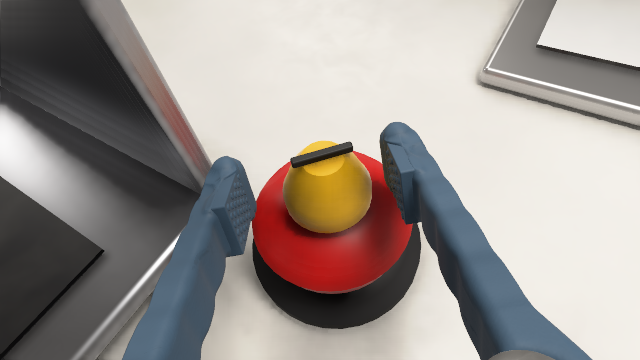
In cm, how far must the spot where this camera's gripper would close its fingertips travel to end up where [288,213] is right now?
2.8

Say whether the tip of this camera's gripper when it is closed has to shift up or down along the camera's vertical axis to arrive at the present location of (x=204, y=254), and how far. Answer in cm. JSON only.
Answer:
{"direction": "down", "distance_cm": 2.9}

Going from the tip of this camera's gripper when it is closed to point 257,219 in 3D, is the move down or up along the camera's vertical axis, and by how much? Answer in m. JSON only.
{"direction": "down", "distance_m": 0.025}

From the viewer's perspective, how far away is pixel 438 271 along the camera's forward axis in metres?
0.217

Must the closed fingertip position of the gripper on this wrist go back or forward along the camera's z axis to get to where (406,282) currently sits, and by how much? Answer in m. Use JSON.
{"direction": "forward", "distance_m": 0.029}

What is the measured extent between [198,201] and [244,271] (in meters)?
0.092

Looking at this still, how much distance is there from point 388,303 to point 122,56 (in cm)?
17.5

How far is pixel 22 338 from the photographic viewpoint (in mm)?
204

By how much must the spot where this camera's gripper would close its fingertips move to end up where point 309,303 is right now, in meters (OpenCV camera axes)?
(-0.003, 0.071, 0.024)

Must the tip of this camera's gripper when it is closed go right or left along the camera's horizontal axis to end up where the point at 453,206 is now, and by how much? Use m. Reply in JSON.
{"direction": "right", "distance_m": 0.044}

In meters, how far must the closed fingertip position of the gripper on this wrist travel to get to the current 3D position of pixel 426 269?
0.096

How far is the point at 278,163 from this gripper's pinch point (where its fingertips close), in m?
0.104

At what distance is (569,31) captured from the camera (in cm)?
29.9

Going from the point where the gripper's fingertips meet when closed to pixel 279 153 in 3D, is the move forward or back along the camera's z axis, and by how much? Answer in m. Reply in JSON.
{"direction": "forward", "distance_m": 0.105}

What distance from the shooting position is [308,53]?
0.350 meters

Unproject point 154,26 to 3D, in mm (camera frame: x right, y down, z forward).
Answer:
(-182, -169, 405)

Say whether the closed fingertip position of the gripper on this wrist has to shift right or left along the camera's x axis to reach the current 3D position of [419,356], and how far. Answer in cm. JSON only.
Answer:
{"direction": "right", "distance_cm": 5.4}

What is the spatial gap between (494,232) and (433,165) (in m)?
0.117

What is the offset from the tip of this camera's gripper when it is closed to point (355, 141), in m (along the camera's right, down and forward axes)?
(0.029, -0.026, 0.104)

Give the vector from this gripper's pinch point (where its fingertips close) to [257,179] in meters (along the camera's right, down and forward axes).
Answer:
(-0.044, 0.004, 0.093)
